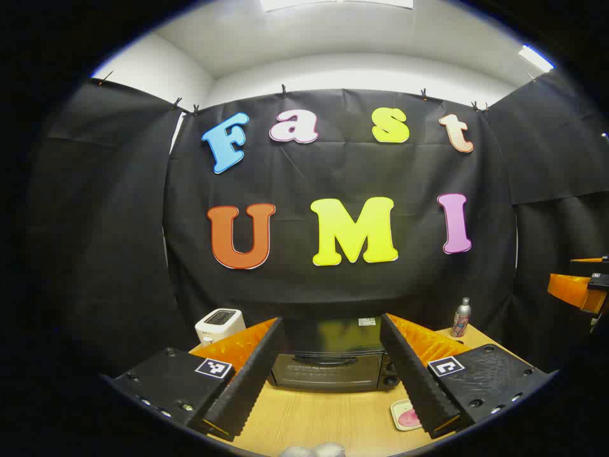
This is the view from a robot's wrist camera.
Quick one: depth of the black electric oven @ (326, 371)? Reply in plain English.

In this image, the depth of the black electric oven @ (326, 371) is roughly 0.374 m.

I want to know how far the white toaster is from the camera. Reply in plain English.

The estimated depth of the white toaster from the camera is 0.526 m.

